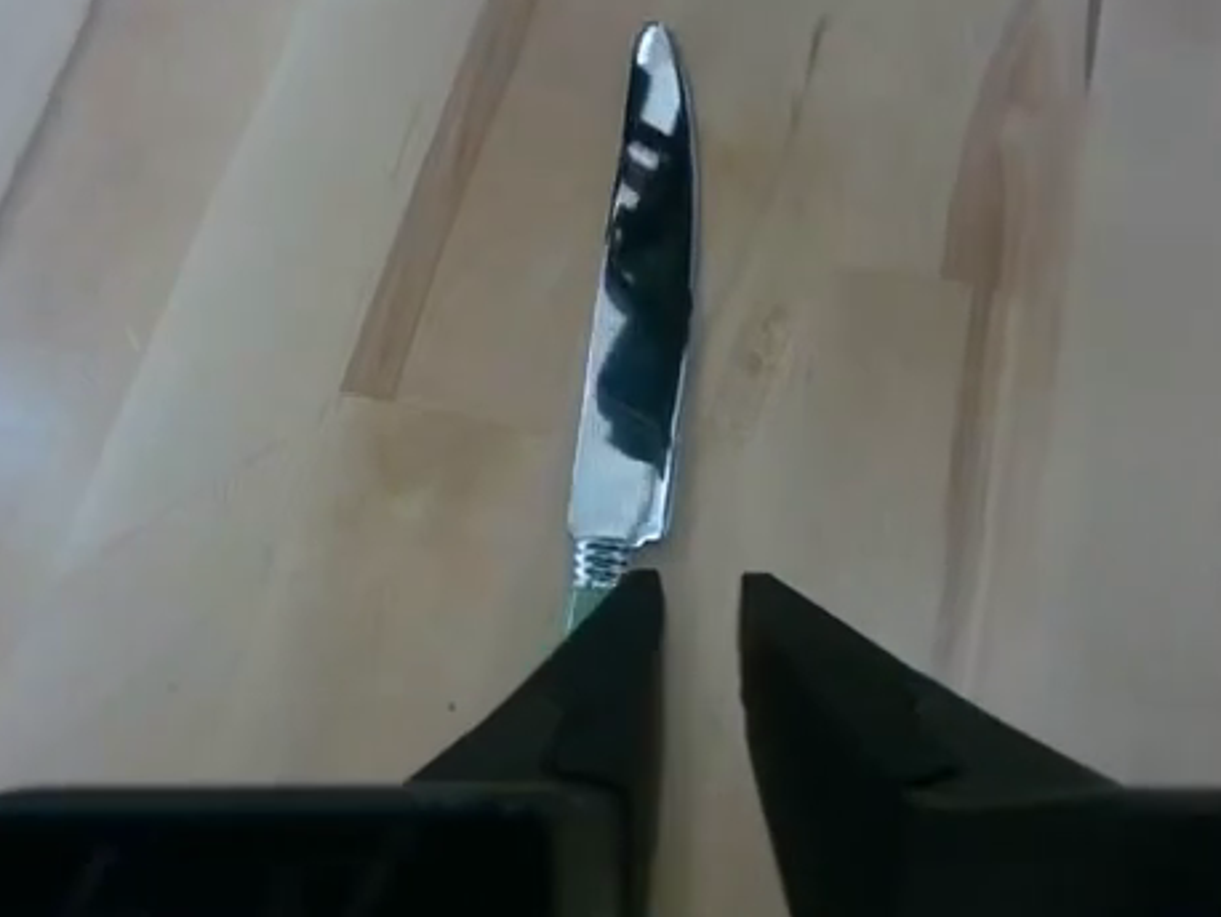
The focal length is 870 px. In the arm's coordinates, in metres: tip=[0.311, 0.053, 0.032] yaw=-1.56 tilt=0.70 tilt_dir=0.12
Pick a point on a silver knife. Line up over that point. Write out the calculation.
Silver knife: at (643, 313)
Spot straight below the gripper: (707, 649)
Offset right in the picture ≈ -0.010 m
Offset up in the picture ≈ 0.062 m
Picture right, in the arm's axes = (cos(yaw), sin(yaw)) = (cos(-1.56), sin(-1.56)) = (0.011, -1.000)
Picture up, in the arm's axes = (-sin(yaw), cos(yaw)) = (1.000, 0.011)
Move = offset right × picture right + offset up × picture up = -0.010 × (0.011, -1.000) + 0.062 × (1.000, 0.011) = (0.062, 0.011) m
Goal = tip + move = (0.311, 0.053) + (0.062, 0.011) = (0.373, 0.064) m
Length of the move = √(0.062² + 0.011²) = 0.063 m
Lined up already (within 0.02 m)? 0.063 ≥ 0.02, so no
